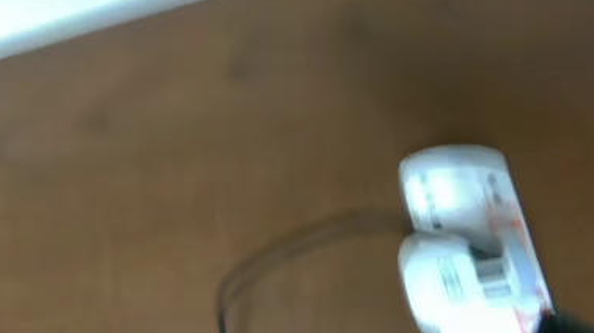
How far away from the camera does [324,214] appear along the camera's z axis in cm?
37.1

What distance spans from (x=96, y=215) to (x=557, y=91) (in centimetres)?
35.7

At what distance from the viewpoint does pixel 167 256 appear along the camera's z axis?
0.38 meters

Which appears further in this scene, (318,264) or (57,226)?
(57,226)

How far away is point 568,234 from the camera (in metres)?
0.34

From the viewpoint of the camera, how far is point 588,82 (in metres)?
0.37

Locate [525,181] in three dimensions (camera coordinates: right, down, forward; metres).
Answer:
(0.152, 0.010, 0.355)

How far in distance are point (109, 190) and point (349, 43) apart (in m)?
0.23

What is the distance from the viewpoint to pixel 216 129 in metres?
0.41

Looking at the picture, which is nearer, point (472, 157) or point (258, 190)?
point (472, 157)

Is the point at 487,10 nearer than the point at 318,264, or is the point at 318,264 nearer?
the point at 318,264

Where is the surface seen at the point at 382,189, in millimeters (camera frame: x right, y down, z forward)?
(60, 16, 370)

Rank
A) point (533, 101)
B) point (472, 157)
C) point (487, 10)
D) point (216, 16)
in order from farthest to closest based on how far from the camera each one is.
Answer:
point (216, 16)
point (487, 10)
point (533, 101)
point (472, 157)

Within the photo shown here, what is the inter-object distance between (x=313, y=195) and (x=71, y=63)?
0.862ft

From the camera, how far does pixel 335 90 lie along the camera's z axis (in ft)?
1.32

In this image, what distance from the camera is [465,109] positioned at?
37.8cm

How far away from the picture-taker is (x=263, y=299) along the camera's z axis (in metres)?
0.36

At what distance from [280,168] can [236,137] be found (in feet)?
0.15

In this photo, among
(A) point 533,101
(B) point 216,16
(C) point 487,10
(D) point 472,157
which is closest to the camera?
(D) point 472,157

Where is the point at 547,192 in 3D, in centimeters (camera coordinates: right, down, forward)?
(16.5, 1.7, 35.0)

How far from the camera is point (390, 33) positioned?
1.343 feet

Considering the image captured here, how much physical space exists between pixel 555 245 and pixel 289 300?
176mm

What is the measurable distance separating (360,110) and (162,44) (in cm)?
18.7
